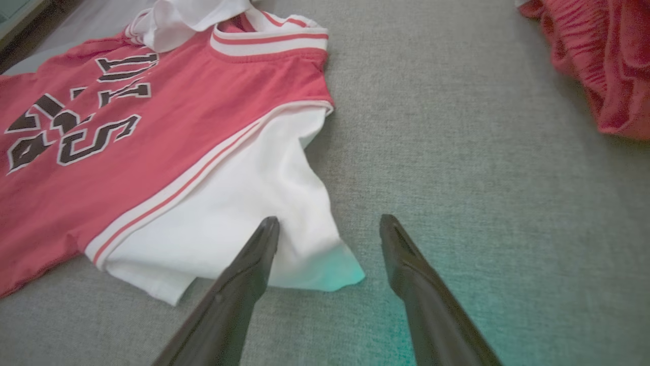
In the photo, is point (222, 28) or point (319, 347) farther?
point (222, 28)

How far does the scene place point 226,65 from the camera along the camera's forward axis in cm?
18.9

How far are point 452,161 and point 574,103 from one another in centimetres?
7.9

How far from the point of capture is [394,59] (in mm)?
169

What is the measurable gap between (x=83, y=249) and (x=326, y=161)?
15.1 centimetres

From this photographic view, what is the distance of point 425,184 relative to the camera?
0.420 feet

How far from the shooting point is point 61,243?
15.2cm

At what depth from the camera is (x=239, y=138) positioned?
142 millimetres

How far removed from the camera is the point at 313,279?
0.367ft

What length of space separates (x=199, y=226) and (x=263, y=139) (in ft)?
0.184

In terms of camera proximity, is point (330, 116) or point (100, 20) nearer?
point (330, 116)

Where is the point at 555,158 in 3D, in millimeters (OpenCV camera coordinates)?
(116, -22, 122)

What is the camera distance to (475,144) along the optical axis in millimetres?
132

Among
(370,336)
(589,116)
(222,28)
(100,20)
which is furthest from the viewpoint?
(100,20)

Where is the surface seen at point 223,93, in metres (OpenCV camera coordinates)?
(-0.070, -0.076, 0.171)

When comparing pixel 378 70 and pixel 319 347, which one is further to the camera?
pixel 378 70

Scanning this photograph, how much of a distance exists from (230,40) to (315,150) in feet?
0.412

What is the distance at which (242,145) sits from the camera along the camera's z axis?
0.465 feet

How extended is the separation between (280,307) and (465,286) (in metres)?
0.084

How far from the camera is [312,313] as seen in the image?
114 millimetres

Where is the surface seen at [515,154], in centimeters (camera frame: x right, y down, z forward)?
(9.8, -2.5, 12.6)

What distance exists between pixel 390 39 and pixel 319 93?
7.4 centimetres

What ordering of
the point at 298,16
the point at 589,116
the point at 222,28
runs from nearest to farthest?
the point at 589,116 → the point at 298,16 → the point at 222,28
